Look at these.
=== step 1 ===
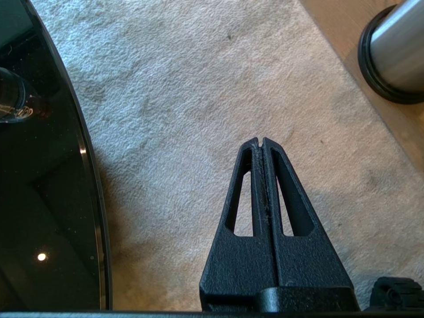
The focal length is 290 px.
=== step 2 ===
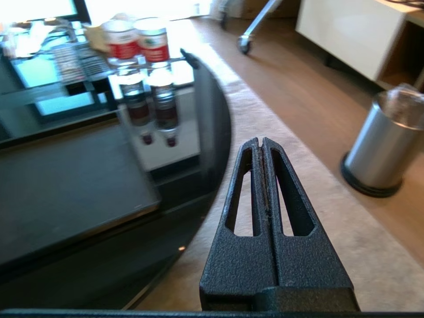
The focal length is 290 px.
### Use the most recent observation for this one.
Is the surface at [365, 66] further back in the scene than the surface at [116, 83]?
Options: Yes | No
Yes

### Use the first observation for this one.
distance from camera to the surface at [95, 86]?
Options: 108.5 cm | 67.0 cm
67.0 cm

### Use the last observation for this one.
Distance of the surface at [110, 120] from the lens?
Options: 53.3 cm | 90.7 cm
53.3 cm

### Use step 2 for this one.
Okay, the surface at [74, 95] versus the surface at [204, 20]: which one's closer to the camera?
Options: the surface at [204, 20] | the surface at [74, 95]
the surface at [74, 95]

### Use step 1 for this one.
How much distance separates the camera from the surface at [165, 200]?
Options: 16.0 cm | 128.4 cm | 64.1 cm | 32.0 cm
64.1 cm

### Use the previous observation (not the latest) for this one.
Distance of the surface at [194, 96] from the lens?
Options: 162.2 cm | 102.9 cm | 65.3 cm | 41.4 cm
65.3 cm

